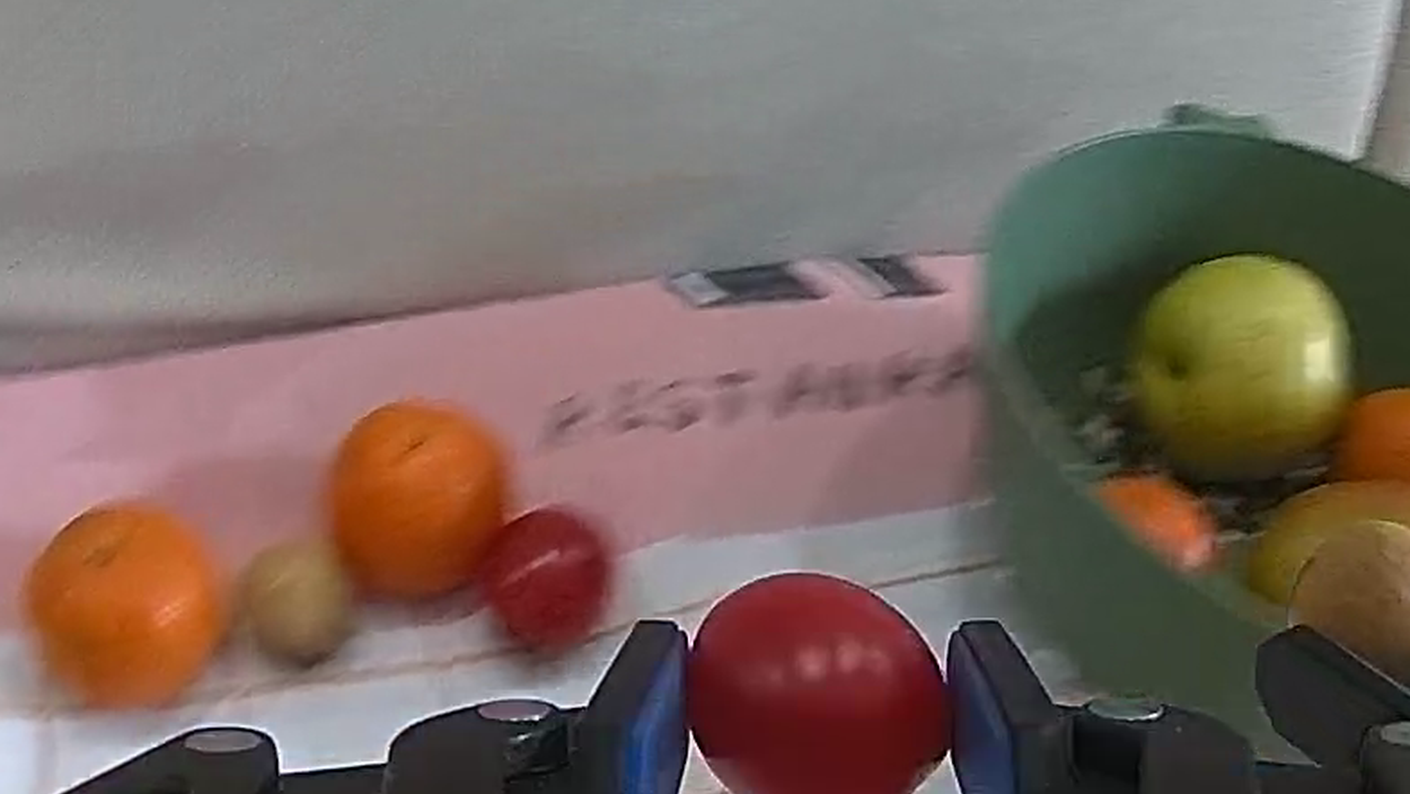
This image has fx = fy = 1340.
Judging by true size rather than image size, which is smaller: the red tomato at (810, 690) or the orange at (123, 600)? red tomato
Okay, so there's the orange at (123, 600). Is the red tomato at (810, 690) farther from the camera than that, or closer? closer
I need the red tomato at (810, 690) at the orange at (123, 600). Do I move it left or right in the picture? left
